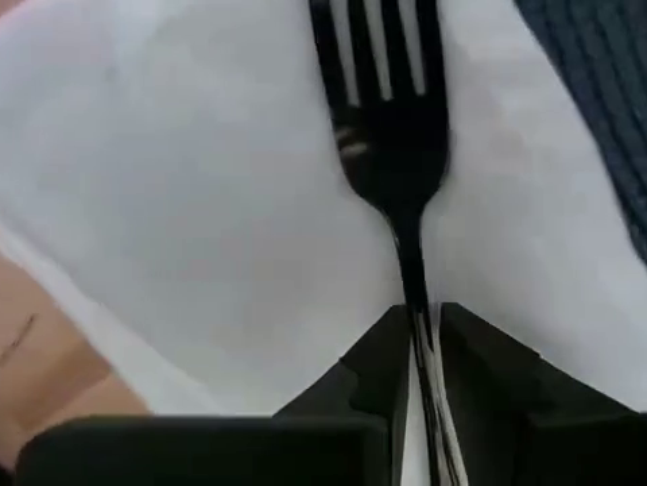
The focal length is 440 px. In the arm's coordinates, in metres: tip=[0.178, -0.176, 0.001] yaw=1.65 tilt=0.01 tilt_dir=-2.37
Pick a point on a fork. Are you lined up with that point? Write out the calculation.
Fork: at (388, 135)
Going straight down, the gripper lands at: (423, 311)
Error right in the picture ≈ -0.009 m
Error up in the picture ≈ 0.045 m
Picture right, in the arm's axes = (cos(yaw), sin(yaw)) = (cos(1.65), sin(1.65)) = (-0.079, 0.997)
Picture up, in the arm's axes = (-sin(yaw), cos(yaw)) = (-0.997, -0.079)
Move = error right * picture right + error up * picture up = -0.009 * (-0.079, 0.997) + 0.045 * (-0.997, -0.079) = (-0.044, -0.013) m
Target = tip + move = (0.178, -0.176) + (-0.044, -0.013) = (0.134, -0.189) m
Distance to move = sqrt((-0.044)^2 + (-0.013)^2) = 0.046 m
Lined up (within 0.02 m)? 0.046 >= 0.02, so no
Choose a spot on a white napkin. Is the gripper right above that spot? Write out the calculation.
White napkin: at (193, 203)
Going straight down, the gripper lands at: (423, 311)
Error right in the picture ≈ -0.057 m
Error up in the picture ≈ 0.030 m
Picture right, in the arm's axes = (cos(yaw), sin(yaw)) = (cos(1.65), sin(1.65)) = (-0.079, 0.997)
Picture up, in the arm's axes = (-sin(yaw), cos(yaw)) = (-0.997, -0.079)
Move = error right * picture right + error up * picture up = -0.057 * (-0.079, 0.997) + 0.030 * (-0.997, -0.079) = (-0.025, -0.059) m
Target = tip + move = (0.178, -0.176) + (-0.025, -0.059) = (0.153, -0.235) m
Distance to move = sqrt((-0.025)^2 + (-0.059)^2) = 0.064 m
Lined up (within 0.02 m)? 0.064 >= 0.02, so no
